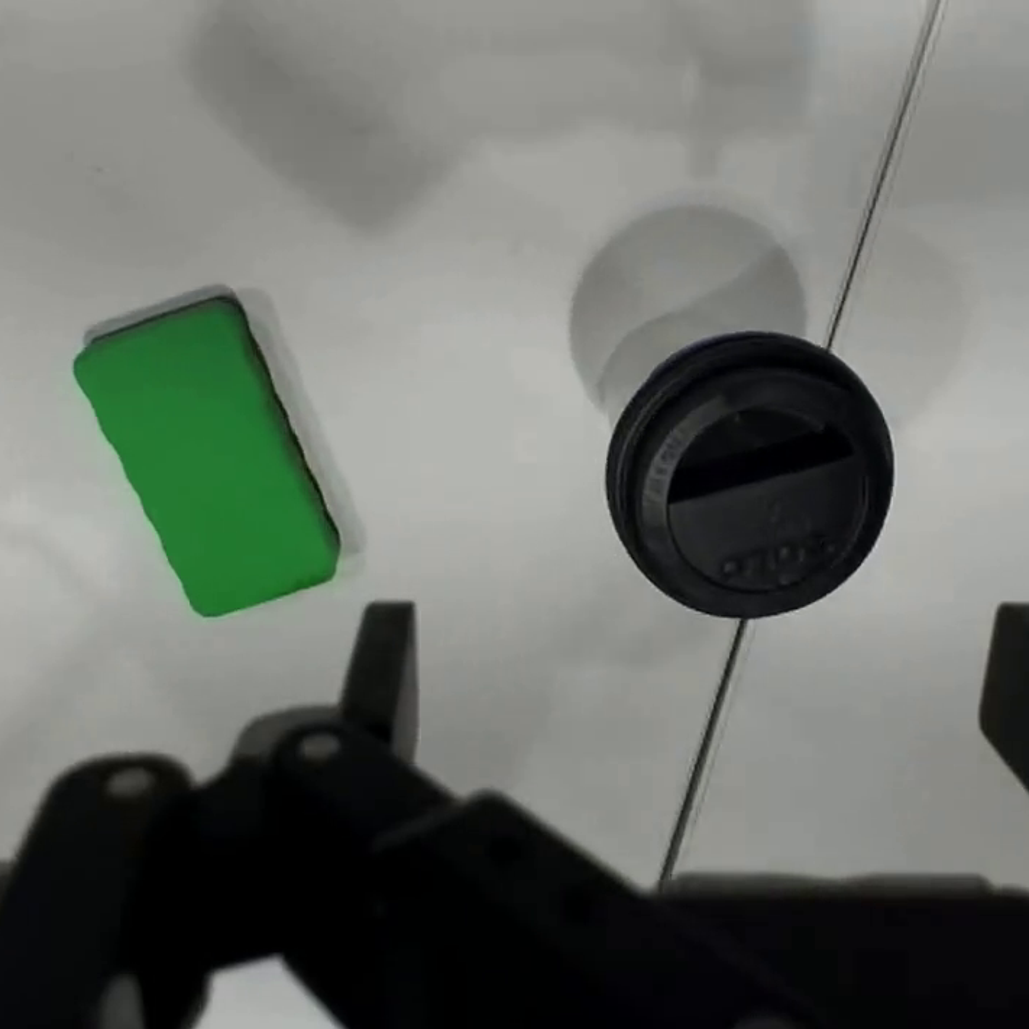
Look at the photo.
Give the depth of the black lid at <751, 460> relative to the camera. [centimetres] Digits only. 27.9
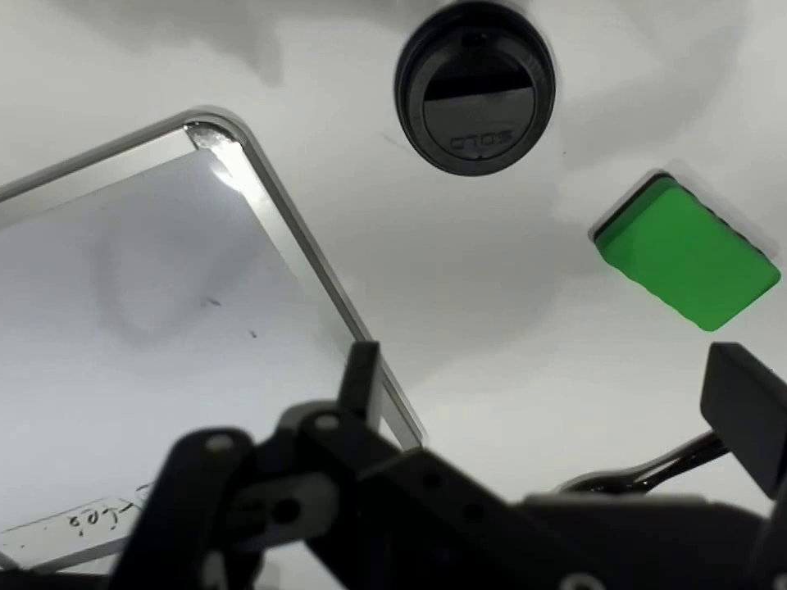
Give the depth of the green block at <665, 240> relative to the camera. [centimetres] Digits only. 33.1
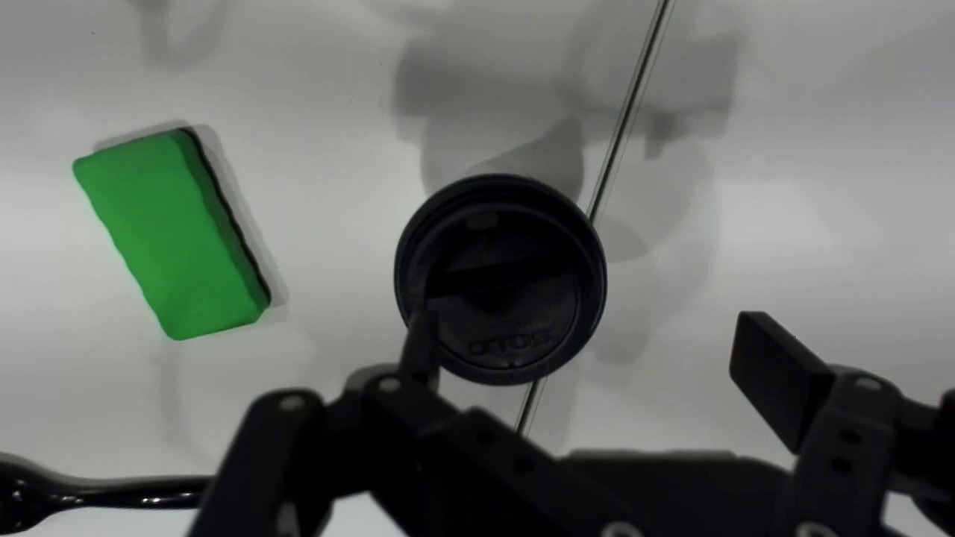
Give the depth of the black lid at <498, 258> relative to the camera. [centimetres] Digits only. 18.6
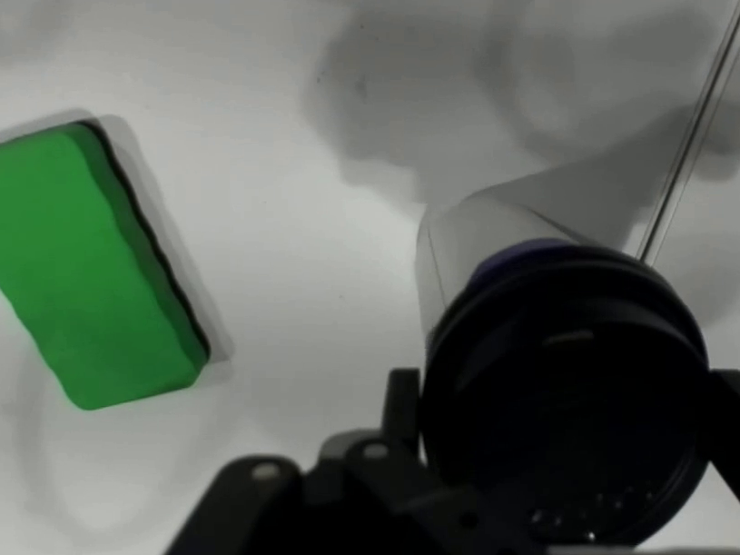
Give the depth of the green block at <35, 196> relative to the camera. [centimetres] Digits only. 22.8
